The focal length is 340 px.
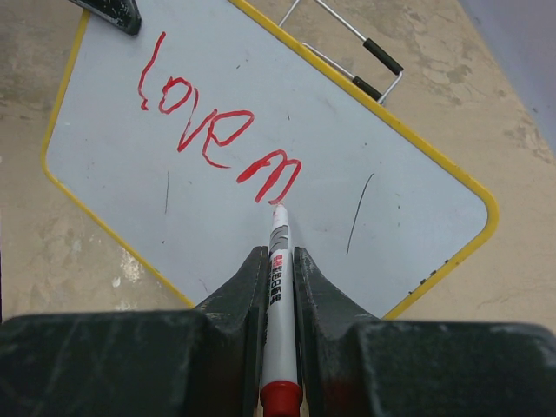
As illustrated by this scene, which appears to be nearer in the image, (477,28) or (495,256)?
(495,256)

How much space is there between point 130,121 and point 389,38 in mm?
437

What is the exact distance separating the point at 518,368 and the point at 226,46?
0.736 feet

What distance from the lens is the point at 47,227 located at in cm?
36.2

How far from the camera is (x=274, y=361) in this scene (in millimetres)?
85

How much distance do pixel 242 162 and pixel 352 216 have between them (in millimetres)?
80

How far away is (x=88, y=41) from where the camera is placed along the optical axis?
0.244 metres

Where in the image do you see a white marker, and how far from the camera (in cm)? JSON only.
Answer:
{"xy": [278, 239], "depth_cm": 14.8}

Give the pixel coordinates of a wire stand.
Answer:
(383,56)

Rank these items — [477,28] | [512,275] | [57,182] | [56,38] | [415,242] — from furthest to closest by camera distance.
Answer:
1. [477,28]
2. [56,38]
3. [512,275]
4. [57,182]
5. [415,242]

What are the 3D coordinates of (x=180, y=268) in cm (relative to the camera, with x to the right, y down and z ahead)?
(-8.3, 4.3, 27.0)

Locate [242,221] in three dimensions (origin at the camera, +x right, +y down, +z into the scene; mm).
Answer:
(-29, 5, 240)

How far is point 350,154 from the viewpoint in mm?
204

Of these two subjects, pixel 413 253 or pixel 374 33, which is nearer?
pixel 413 253

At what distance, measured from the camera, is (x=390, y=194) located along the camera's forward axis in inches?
7.91

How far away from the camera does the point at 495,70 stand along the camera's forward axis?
1.726 ft

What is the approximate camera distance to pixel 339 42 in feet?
1.666

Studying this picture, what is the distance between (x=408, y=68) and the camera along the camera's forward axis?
0.506 m

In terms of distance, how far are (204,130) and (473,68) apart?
48.1 centimetres
